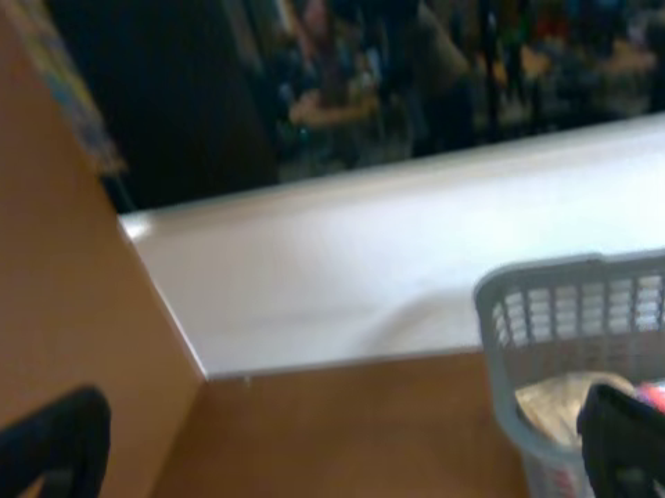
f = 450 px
Operator: Checking: how far is the basket at (637, 305) from my camera right now, in centimetres? Digits only.
Robot: 59.8
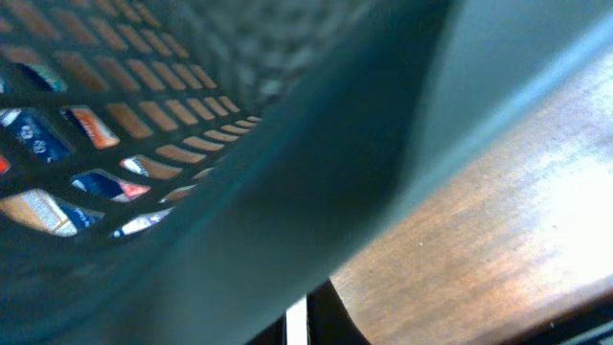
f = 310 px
Operator: Checking: how far is the spot at pixel (488, 198) from my camera right now, in centimetres? Digits only.
Robot: 29.2
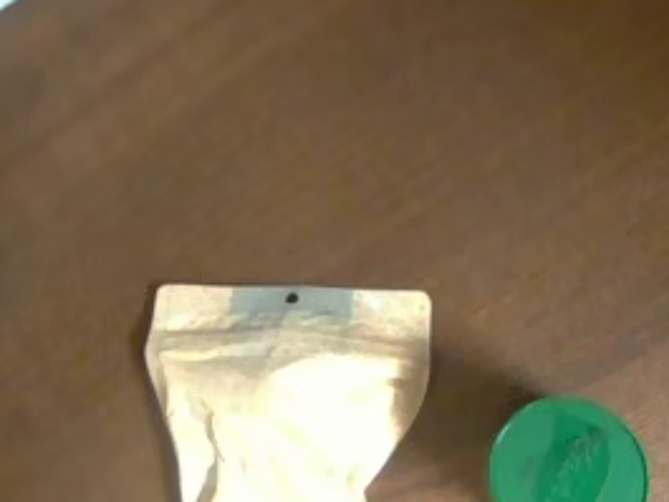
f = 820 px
Operator: Checking: how far is the crumpled beige paper pouch at (291, 478) from my camera right now, in centimetres? Digits only.
Robot: 41.2
